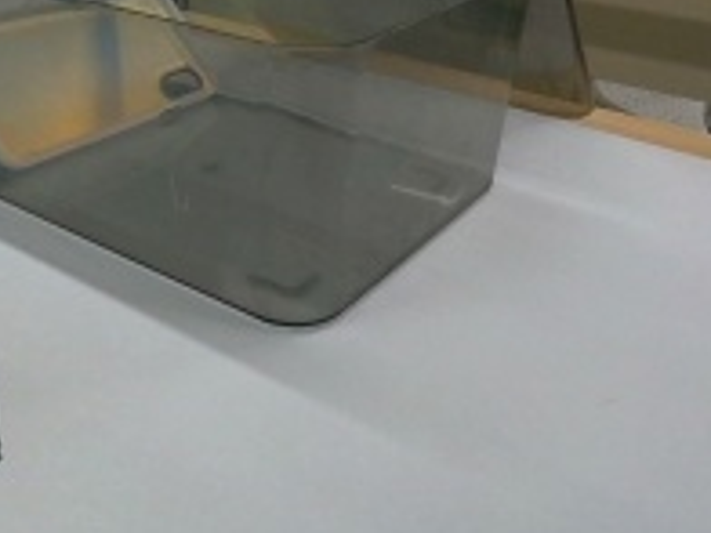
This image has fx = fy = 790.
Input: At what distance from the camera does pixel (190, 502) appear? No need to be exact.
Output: It's roughly 20 centimeters from the lens.
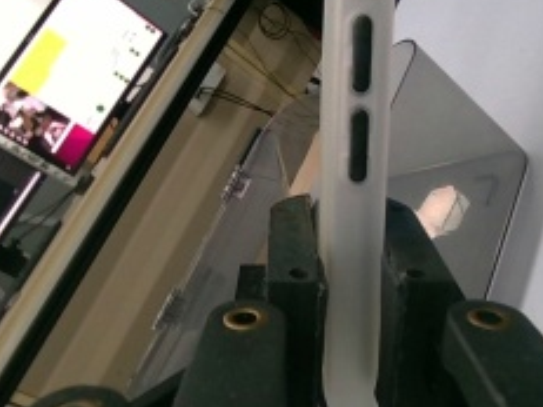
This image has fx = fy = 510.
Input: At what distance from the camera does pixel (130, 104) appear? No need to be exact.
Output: It's roughly 179 centimeters from the lens.
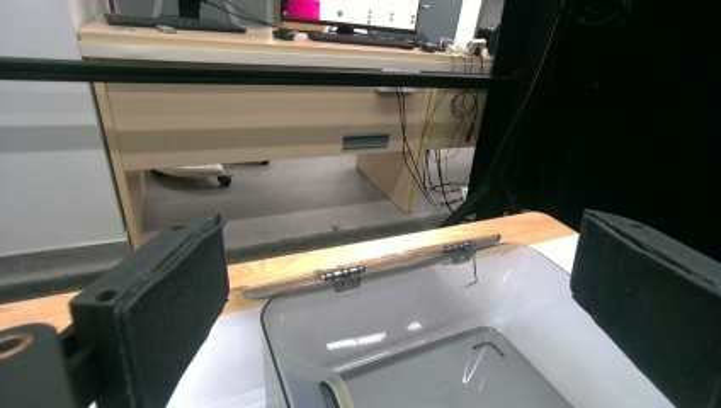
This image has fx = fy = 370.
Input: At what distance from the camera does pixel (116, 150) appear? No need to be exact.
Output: It's roughly 116 centimeters from the lens.
